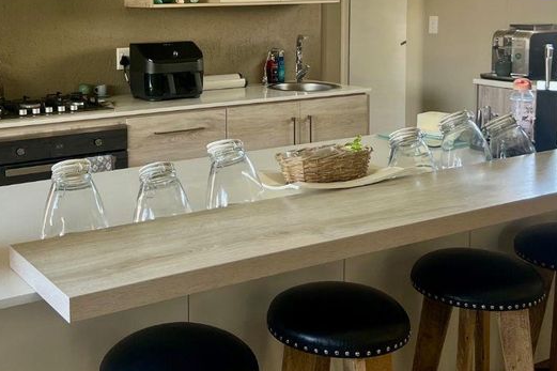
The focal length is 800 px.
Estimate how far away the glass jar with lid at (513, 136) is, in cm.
247.5
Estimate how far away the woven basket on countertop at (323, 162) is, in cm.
209.2
